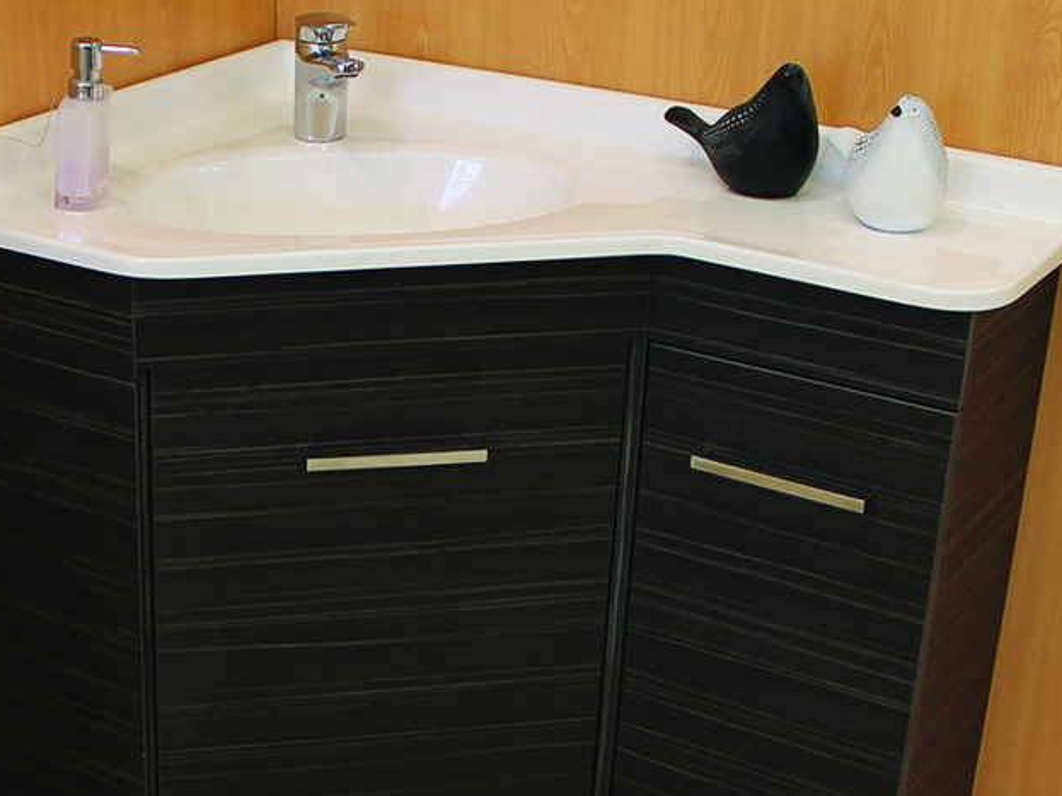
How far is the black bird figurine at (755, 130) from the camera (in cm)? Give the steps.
Edges: (668, 123), (805, 72)
Actual span: about 14.6 cm
Apparent span = sqrt((805 - 668)^2 + (123 - 72)^2) = 146 px
Focal length: about 1860 px
Distance from the camera = focal length * actual span / apparent span = 1860 * 14.6 / 146 = 186.0 cm
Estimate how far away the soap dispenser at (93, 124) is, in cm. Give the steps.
Edges: (107, 44), (69, 211)
Actual span: about 16.2 cm
Apparent span = sqrt((107 - 69)^2 + (211 - 44)^2) = 171 px
Distance from the camera = focal length * actual span / apparent span = 1860 * 16.2 / 171 = 176.2 cm
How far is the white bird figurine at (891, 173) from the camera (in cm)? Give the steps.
Edges: (907, 95), (907, 234)
Actual span: about 13.3 cm
Apparent span = 234 - 95 = 139 px
Distance from the camera = focal length * actual span / apparent span = 1860 * 13.3 / 139 = 178.0 cm
